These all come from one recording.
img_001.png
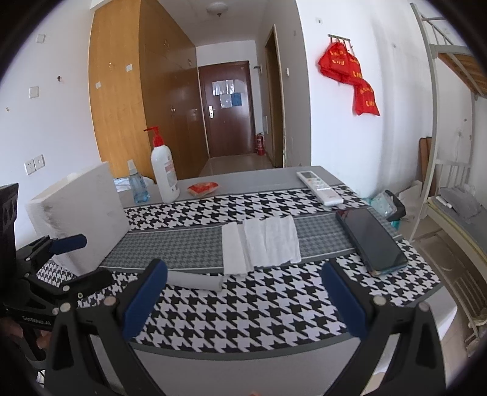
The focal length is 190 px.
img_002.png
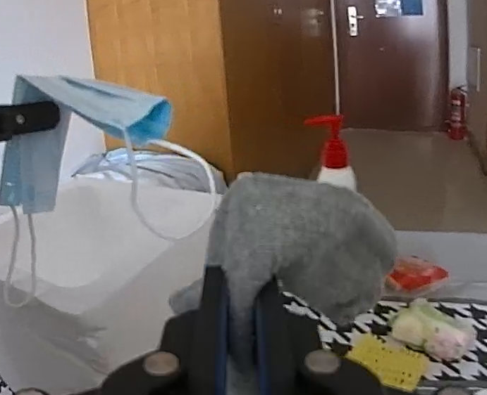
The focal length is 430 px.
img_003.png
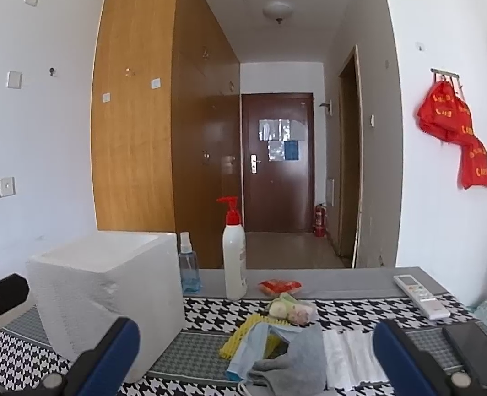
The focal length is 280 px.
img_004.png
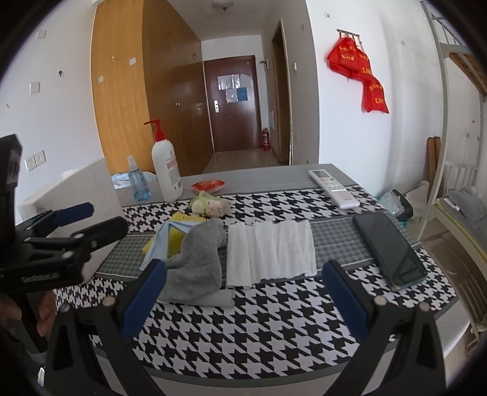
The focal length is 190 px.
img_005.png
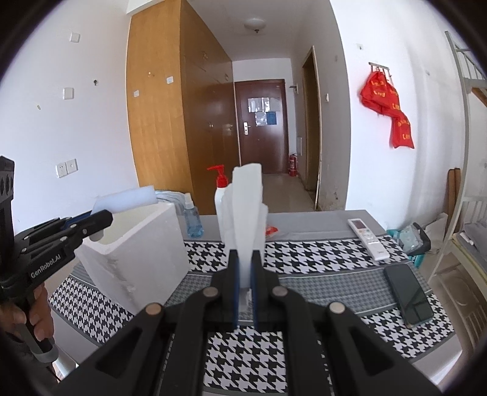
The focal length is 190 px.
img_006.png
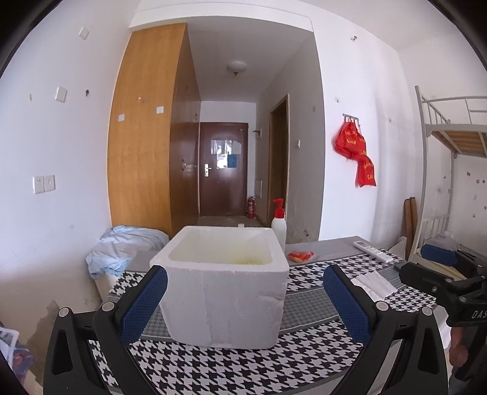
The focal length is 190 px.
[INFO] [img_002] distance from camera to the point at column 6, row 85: 126.1 cm
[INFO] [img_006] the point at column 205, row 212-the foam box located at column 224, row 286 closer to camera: the foam box located at column 224, row 286
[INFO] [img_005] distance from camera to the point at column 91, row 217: 14.0 cm
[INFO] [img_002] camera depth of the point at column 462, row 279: 46.5 cm
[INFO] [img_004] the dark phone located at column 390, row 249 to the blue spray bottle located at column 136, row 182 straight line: 56.1 cm
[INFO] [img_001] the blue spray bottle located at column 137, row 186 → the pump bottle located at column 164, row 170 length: 12.0 cm
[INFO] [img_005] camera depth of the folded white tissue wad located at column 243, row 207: 14.3 cm
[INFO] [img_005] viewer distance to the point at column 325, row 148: 176.9 cm
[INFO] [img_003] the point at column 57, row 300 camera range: 29.0 cm
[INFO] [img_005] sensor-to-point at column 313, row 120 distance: 237.9 cm
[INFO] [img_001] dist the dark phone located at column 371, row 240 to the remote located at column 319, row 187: 19.4 cm
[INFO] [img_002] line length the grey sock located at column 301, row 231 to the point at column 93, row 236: 33.6 cm
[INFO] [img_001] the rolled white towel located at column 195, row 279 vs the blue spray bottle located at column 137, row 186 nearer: the rolled white towel
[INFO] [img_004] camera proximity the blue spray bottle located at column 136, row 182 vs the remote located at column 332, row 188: the remote
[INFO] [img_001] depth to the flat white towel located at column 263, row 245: 28.2 cm
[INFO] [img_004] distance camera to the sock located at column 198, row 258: 20.4 cm
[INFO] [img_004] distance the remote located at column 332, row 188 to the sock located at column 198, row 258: 31.3 cm
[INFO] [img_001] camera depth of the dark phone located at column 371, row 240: 24.4 cm
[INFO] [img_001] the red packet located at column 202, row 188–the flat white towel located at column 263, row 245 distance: 24.7 cm
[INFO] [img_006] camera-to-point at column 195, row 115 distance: 297.1 cm
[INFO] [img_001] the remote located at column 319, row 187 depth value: 40.8 cm
